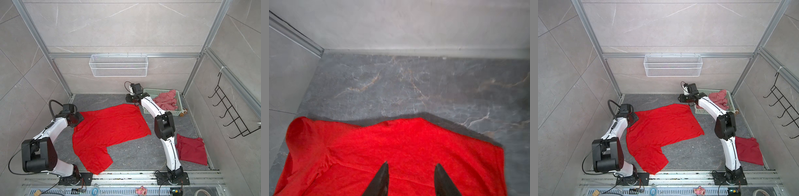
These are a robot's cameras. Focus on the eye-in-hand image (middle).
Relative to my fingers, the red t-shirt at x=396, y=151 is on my left.
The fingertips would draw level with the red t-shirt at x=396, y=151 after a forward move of 0.116 m.
